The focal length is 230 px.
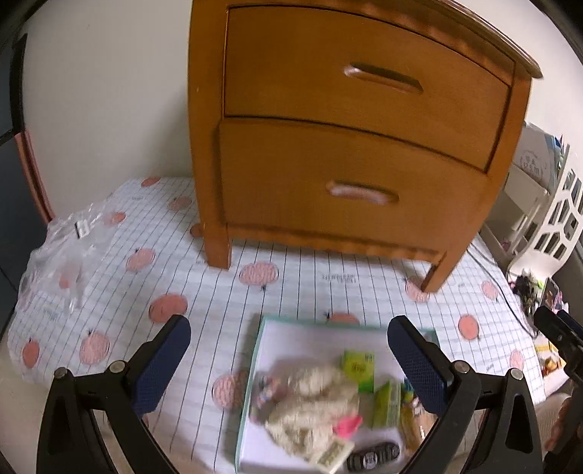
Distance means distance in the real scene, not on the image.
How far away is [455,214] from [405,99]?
7.85 inches

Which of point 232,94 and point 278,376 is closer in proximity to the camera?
point 232,94

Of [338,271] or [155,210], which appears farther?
[155,210]

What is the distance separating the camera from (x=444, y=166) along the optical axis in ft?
0.883

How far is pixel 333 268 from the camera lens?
1.555ft

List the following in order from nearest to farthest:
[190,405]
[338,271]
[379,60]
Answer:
1. [379,60]
2. [190,405]
3. [338,271]

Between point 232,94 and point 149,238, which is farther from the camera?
point 149,238

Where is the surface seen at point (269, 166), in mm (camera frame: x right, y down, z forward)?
(-29, -94, 298)

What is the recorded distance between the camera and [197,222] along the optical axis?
0.546 m

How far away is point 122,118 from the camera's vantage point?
23.36 inches

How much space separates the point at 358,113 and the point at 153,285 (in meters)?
0.447

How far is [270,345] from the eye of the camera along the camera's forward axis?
0.328 m

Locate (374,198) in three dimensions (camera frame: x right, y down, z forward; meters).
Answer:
(0.119, -0.055, 0.316)

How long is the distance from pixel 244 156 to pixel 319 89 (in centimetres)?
12.9

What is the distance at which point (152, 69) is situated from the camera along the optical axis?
49.8 cm

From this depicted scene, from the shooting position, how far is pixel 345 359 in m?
0.298

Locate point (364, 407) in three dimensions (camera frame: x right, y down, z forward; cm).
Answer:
(10.7, 24.2, 25.6)

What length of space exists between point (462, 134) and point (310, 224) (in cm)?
27.4

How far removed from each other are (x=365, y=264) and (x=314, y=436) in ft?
1.213

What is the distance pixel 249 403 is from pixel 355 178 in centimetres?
33.5

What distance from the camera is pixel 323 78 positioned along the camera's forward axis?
0.763ft

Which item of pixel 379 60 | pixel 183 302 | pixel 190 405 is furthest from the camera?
pixel 183 302

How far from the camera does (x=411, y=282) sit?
463 millimetres
